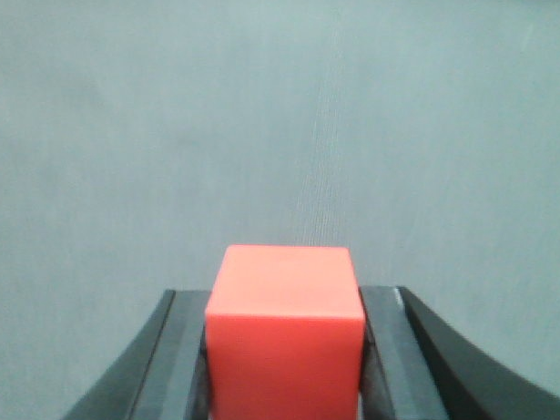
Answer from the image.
### What distance is the grey mat at (x=261, y=110) from the camera at?
A) 54.0 cm B) 34.8 cm C) 22.4 cm
A

### Camera-to-point (x=160, y=227) range?
A) 39.6 cm B) 78.2 cm C) 20.0 cm
A

### Point (x=320, y=128) is less than 21 cm from camera, true?
A) No B) Yes
A

### How much distance lies between point (x=320, y=128) and point (x=347, y=108), point to point?
A) 12.6 cm B) 1.3 cm C) 2.8 cm D) 5.9 cm
D

